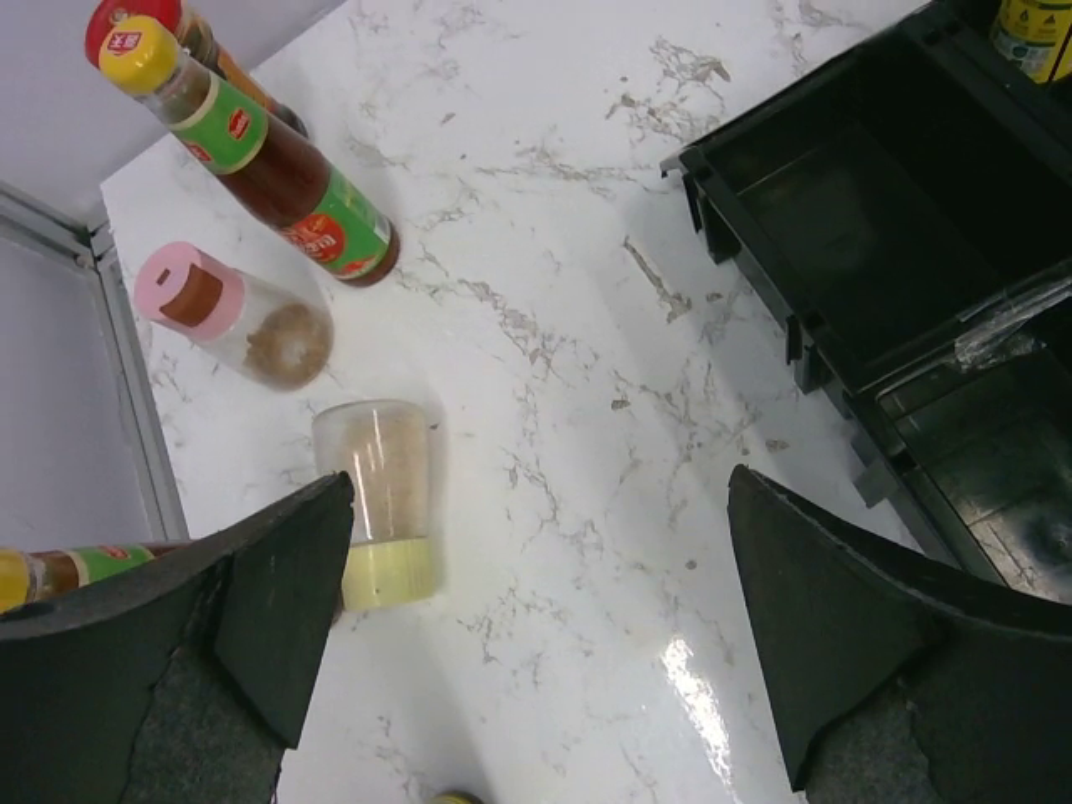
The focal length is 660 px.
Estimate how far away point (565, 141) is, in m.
0.428
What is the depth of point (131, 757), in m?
0.072
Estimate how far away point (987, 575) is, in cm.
22.5
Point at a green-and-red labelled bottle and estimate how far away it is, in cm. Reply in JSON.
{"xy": [277, 175], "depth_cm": 34.3}
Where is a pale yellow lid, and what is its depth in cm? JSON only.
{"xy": [389, 573], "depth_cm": 33.8}
